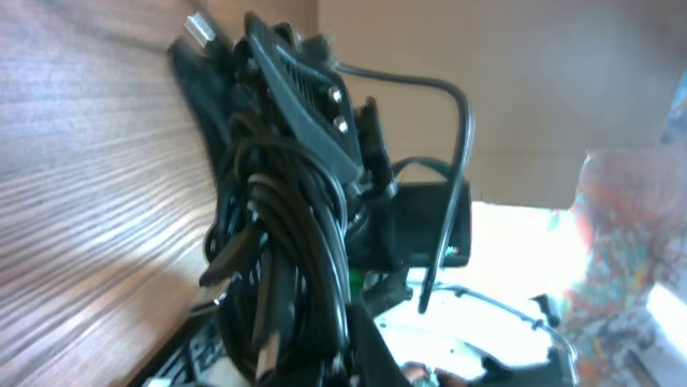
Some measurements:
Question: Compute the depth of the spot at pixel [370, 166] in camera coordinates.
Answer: Roughly 205 millimeters.

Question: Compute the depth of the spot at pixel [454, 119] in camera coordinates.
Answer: Roughly 835 millimeters.

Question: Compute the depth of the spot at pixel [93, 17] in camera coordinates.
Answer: Roughly 271 millimeters.

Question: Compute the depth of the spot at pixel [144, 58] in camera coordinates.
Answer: Roughly 323 millimeters.

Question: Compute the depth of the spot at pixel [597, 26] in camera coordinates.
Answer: Roughly 718 millimeters.

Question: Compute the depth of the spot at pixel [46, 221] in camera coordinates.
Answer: Roughly 248 millimeters.

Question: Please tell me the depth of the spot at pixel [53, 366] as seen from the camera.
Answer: Somewhere near 262 millimeters.

